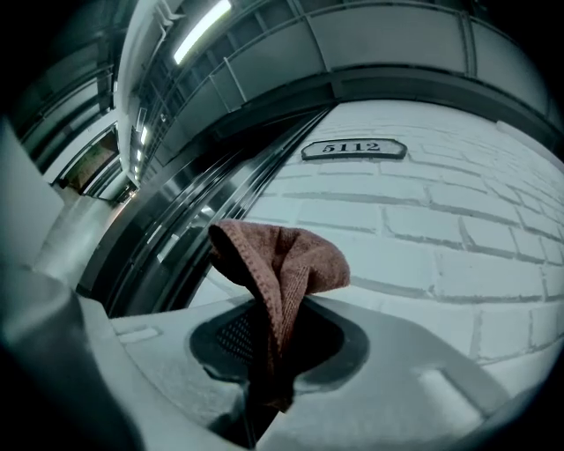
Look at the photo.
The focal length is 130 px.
- real distance pixel column 331, row 199 to pixel column 331, row 170 (inches): 3.7
- d(pixel column 171, row 300, pixel column 215, row 270) (inches): 3.5
- front-most of pixel column 171, row 300, pixel column 307, row 274: pixel column 307, row 274
- measured depth of pixel column 331, row 170 (inches): 10.3
- pixel column 215, row 270 vs pixel column 269, row 214 nearer: pixel column 215, row 270
- depth of pixel column 343, row 266 (inches): 4.1
- pixel column 331, row 199 camera depth (inches): 8.2
- line length pixel column 343, row 266 to pixel column 269, row 214 (inches): 6.4
